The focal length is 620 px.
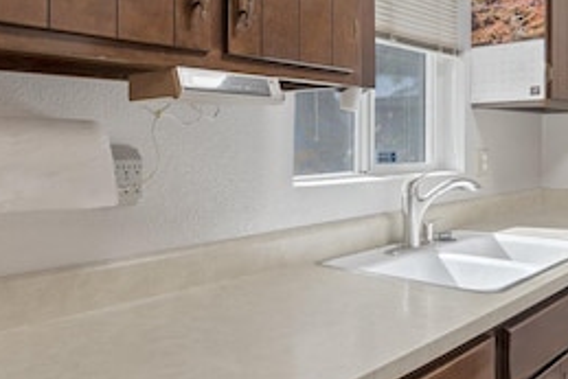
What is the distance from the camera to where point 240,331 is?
114 centimetres

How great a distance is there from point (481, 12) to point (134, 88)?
1.76 meters

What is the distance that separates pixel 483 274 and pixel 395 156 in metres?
0.58

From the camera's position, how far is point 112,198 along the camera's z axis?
1.17 metres

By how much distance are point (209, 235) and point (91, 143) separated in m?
0.44

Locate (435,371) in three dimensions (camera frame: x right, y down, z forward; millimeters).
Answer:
(274, 322, 1100)

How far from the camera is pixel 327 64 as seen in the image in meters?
1.32

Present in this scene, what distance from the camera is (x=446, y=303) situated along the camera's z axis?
1274 mm

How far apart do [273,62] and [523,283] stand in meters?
0.77

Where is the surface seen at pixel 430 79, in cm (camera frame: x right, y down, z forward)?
(60, -45, 245)

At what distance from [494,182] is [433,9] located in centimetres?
83

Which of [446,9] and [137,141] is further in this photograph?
[446,9]

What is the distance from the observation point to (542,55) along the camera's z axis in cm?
228

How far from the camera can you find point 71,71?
3.87 feet

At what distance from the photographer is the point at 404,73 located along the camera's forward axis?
7.66 feet

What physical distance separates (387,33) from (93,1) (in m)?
1.38

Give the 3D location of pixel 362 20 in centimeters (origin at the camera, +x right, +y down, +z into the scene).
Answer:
(20, -43, 153)

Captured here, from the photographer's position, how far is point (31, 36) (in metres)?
0.90

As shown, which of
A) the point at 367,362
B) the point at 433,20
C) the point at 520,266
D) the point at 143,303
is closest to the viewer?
the point at 367,362

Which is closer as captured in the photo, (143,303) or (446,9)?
(143,303)

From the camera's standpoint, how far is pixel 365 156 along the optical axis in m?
2.10

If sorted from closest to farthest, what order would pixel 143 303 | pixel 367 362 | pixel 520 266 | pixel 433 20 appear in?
pixel 367 362 < pixel 143 303 < pixel 520 266 < pixel 433 20

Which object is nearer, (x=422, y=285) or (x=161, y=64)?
(x=161, y=64)
